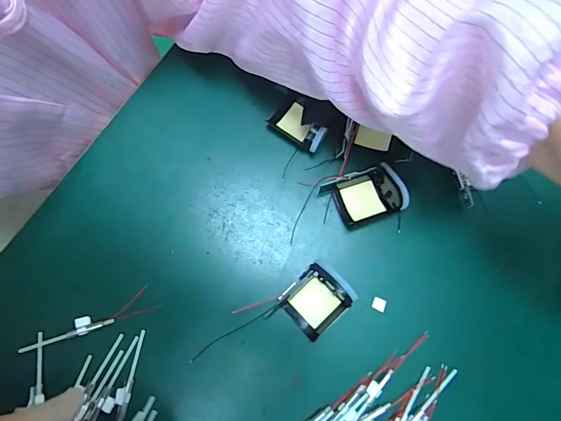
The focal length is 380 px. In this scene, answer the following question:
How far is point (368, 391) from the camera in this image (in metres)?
0.243

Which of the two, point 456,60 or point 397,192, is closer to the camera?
point 456,60

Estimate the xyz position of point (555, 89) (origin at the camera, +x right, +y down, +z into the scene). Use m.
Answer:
(0.109, -0.048, 0.151)

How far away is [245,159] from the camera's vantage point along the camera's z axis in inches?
11.24

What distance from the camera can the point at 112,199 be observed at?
271mm

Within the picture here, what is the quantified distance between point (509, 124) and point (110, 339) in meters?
0.256

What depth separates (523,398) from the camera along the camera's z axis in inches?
9.82

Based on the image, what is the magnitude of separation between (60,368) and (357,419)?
19.4 cm

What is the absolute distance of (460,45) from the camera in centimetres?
16.0

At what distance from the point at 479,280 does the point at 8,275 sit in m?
0.325

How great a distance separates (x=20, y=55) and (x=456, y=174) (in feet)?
0.919

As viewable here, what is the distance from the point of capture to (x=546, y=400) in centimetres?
24.4

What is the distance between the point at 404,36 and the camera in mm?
186

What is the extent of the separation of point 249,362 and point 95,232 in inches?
5.52

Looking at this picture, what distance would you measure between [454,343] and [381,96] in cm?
17.5

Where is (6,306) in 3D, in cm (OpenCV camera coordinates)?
(-18.1, 6.3, 25.3)

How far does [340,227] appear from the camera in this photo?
0.896ft

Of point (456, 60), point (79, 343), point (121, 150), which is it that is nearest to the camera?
point (456, 60)

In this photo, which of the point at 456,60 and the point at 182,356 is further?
the point at 182,356

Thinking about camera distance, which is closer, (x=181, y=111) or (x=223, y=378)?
(x=223, y=378)

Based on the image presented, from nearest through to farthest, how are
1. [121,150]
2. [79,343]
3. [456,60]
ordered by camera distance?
[456,60], [79,343], [121,150]

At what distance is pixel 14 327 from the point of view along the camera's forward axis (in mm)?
249

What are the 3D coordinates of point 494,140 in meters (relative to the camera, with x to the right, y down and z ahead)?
(0.092, -0.030, 0.164)
